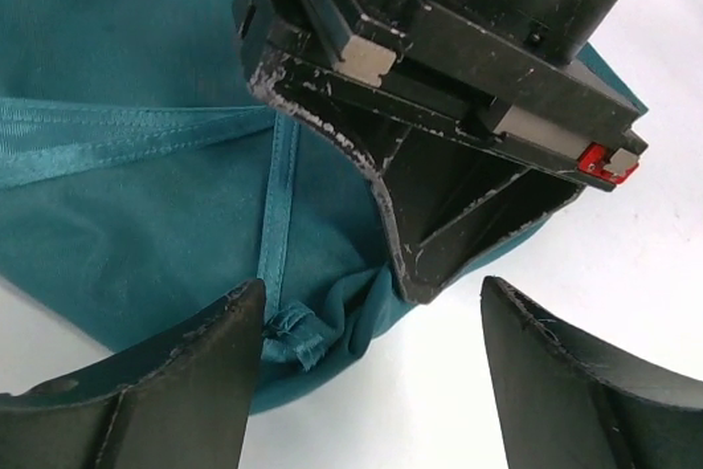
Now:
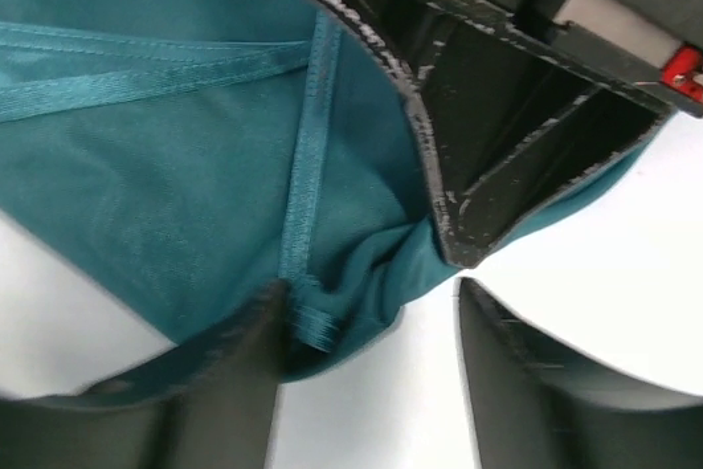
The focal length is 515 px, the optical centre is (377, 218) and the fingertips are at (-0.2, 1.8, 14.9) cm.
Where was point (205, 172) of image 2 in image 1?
[184, 227]
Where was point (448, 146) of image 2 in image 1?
[403, 209]
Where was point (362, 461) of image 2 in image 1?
out of view
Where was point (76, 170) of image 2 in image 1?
[66, 230]
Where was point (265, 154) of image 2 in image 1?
[237, 208]
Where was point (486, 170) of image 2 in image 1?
[438, 227]
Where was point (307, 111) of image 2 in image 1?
[274, 177]
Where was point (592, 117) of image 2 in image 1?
[523, 187]
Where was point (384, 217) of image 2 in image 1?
[346, 265]
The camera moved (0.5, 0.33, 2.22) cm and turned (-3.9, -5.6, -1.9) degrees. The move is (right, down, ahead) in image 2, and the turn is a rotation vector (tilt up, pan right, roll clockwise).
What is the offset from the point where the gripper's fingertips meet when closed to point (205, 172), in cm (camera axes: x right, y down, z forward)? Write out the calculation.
Match in image 1: (184, 227)
Lens distortion: small
With the camera's turn undone = (184, 227) rotated by (3.9, 5.6, 1.9) degrees = (240, 187)
Disparity in x = 240 − 205 = 35 px
Pixels from centre = 240 − 377 = -137 px
Depth = (focal length × move right − pixels from centre × move ahead) / disparity = (515 × 0.5 − (-137) × 2.22) / 35 = (257.5 − (-304.14)) / 35 = 561.64 / 35 = 16.0 cm
Right of the camera = (x − centre x) × depth / focal length = (205 − 377) × 16.0 / 515 = -5.3 cm
Down from the camera = (y − centre y) × depth / focal length = (172 − 218) × 16.0 / 515 = -1.4 cm
From the fingertips = (right, down, depth) − fingertips = (-5.3, -1.4, 16.0) − (-0.2, 1.8, 14.9) = (-5.1, -3.2, 1.1) cm
Between the fingers? no
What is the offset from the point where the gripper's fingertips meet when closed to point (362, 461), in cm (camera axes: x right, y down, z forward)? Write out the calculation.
Match in image 1: out of view, so can't triangulate
Depth by eye ≈ 16.1 cm
Right of the camera = (x − centre x) × depth / focal length = (362 − 377) × 16.1 / 515 = -0.5 cm
Down from the camera = (y − centre y) × depth / focal length = (461 − 218) × 16.1 / 515 = 7.6 cm
From the fingertips = (right, down, depth) − fingertips = (-0.5, 7.6, 16.1) − (-0.2, 1.8, 14.9) = (-0.3, 5.8, 1.2) cm
Between the fingers? no
